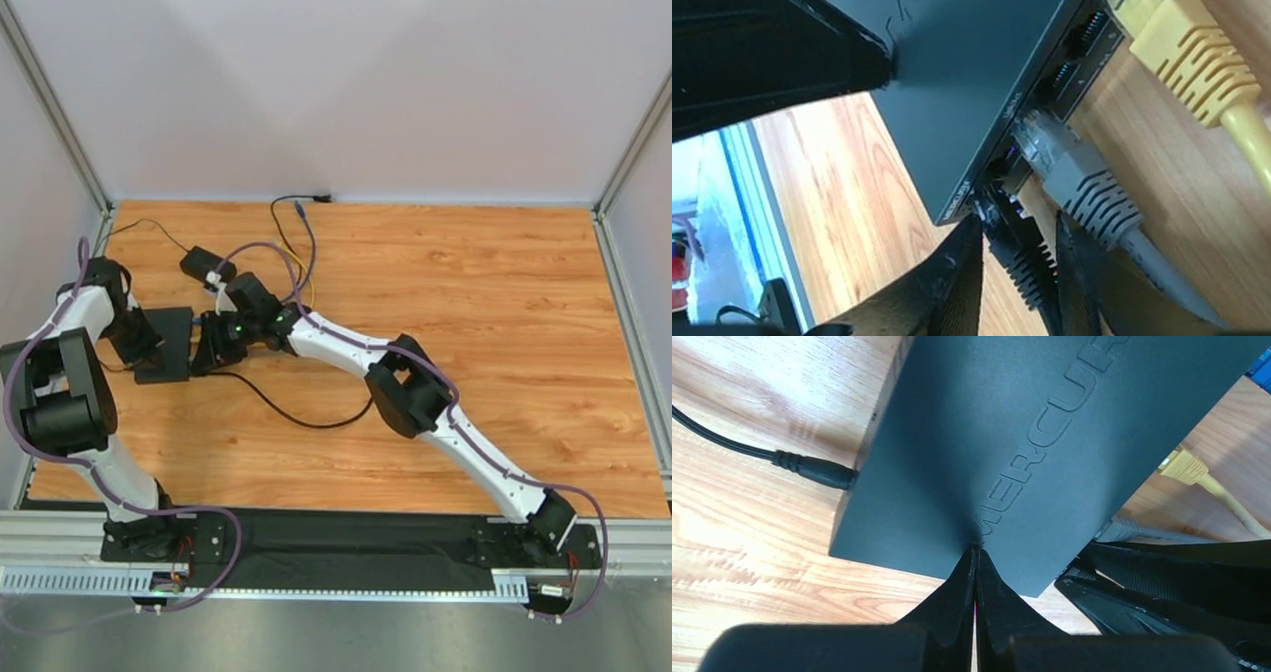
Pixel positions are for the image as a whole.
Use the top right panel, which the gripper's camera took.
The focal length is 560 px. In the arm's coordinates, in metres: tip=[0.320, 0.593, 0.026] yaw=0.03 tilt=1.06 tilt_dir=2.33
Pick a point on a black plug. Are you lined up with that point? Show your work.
Black plug: pixel (1024, 267)
Where the gripper would land if lowered straight down: (1021, 224)
Gap right in the picture ≈ 0.011 m
Gap up in the picture ≈ -0.007 m
Picture right, in the arm's axes = (cos(yaw), sin(yaw)) = (cos(0.03), sin(0.03)) = (1.000, 0.030)
Picture up, in the arm's axes = (-sin(yaw), cos(yaw)) = (-0.030, 1.000)
Move = gap right · picture right + gap up · picture up = 0.011 · (1.000, 0.030) + (-0.007) · (-0.030, 1.000) = (0.011, -0.007) m
New position = tip + move = (0.320, 0.593) + (0.011, -0.007) = (0.331, 0.586) m
Length of the move = √(0.011² + (-0.007)²) = 0.013 m
Lined up (within 0.02 m)? 0.013 < 0.02, so yes
